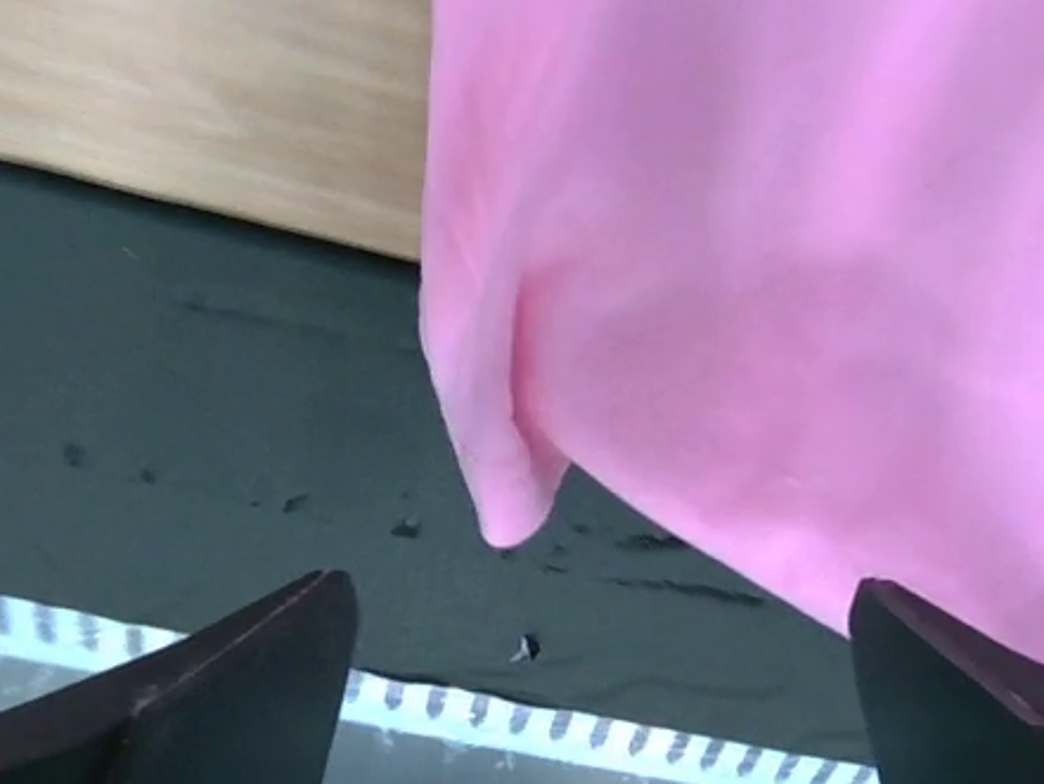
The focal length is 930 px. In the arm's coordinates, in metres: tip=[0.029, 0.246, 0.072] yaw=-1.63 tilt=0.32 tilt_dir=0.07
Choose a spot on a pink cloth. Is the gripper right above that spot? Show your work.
Pink cloth: pixel (903, 249)
Going straight down, the gripper lands at: (611, 447)
Error right in the image ≈ 0.056 m
Error up in the image ≈ 0.039 m
Image right, in the arm's axes = (cos(yaw), sin(yaw)) = (cos(-1.63), sin(-1.63)) = (-0.059, -0.998)
Image up, in the arm's axes = (-sin(yaw), cos(yaw)) = (0.998, -0.059)
Move = error right × image right + error up × image up = 0.056 × (-0.059, -0.998) + 0.039 × (0.998, -0.059) = (0.036, -0.058) m
Goal = tip + move = (0.029, 0.246) + (0.036, -0.058) = (0.065, 0.188) m
Length of the move = √(0.036² + (-0.058)²) = 0.068 m
Lined up (within 0.02 m)? 0.068 ≥ 0.02, so no
